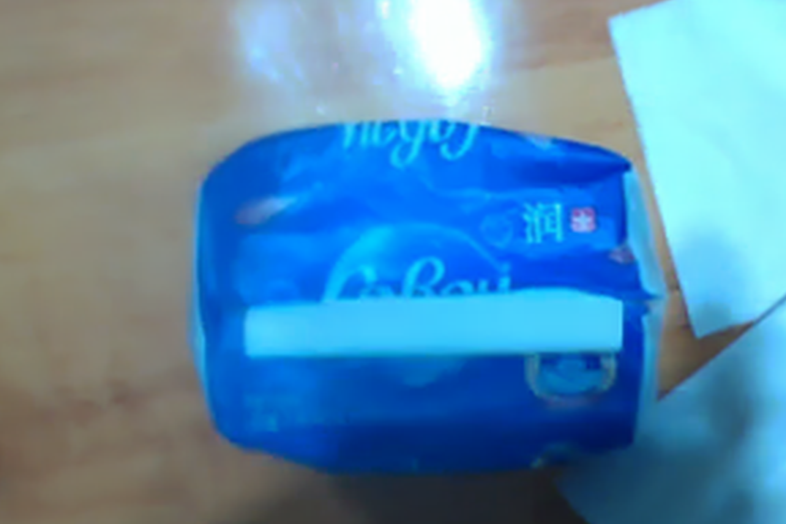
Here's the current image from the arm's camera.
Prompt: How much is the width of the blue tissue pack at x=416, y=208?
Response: Approx. 5.7 in

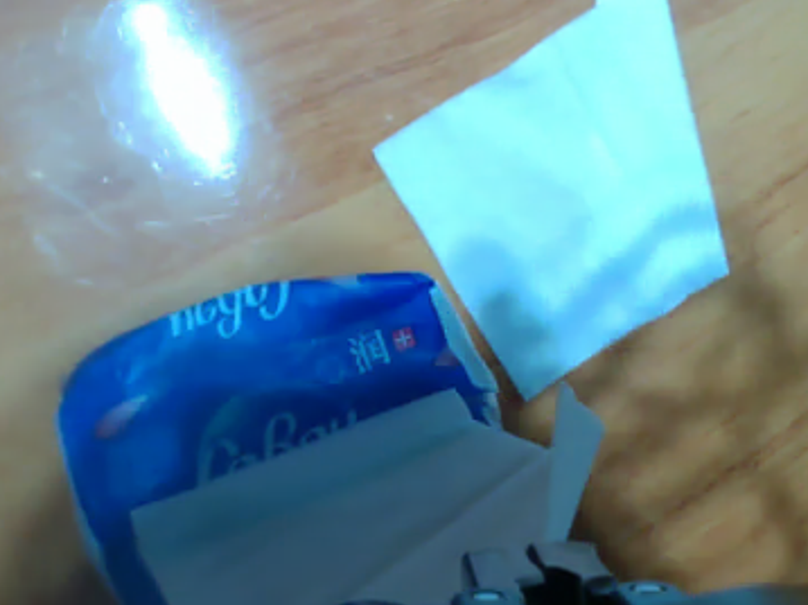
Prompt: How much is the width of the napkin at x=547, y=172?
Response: Approx. 4.6 in

